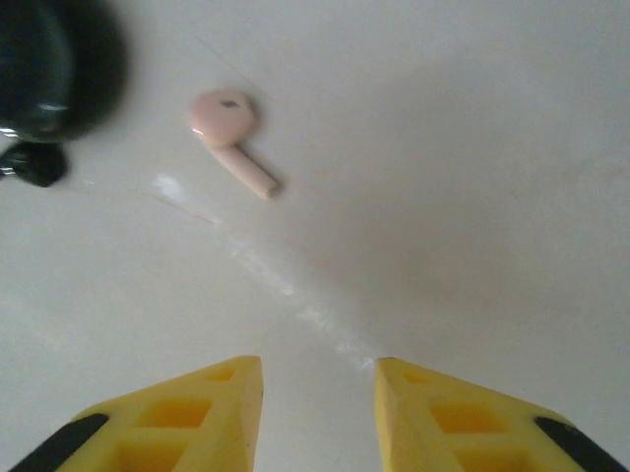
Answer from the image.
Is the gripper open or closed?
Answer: It is open.
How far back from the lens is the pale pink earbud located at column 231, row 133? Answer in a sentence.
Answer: The depth is 109 mm.
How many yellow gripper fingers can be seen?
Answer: There are two yellow gripper fingers.
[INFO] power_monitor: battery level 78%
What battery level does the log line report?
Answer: The log line reports a battery level of 78%.
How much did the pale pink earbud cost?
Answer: Can't tell from the photo.
